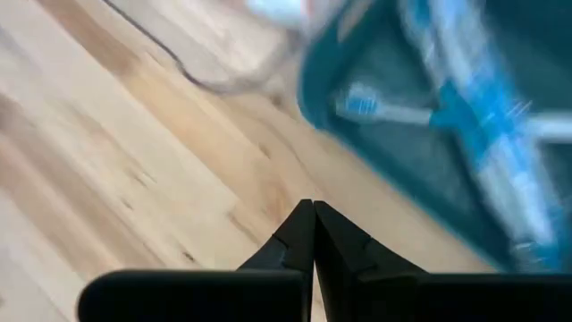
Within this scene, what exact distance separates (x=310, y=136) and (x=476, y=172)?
0.117 m

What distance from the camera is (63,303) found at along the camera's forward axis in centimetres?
29.2

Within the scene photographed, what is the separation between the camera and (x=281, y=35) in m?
0.232

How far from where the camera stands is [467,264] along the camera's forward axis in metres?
0.214

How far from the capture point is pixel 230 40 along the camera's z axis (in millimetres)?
242

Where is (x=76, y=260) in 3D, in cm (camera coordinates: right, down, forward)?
(-20.9, 9.8, 28.6)

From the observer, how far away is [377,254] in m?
0.065

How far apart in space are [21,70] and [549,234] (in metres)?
0.458

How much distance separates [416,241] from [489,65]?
0.130 meters

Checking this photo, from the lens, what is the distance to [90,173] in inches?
10.97

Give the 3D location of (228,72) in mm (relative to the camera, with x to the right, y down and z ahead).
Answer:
(-49, -76, 245)

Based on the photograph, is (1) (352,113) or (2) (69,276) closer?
(1) (352,113)

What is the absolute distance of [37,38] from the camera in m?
0.285

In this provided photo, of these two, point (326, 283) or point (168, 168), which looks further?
point (168, 168)

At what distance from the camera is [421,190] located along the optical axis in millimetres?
215

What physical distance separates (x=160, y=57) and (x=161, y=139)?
0.073m

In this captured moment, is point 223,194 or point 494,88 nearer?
point 494,88

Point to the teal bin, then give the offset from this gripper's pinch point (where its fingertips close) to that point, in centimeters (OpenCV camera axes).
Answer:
(420, 161), offset (8.8, -1.9, 10.3)
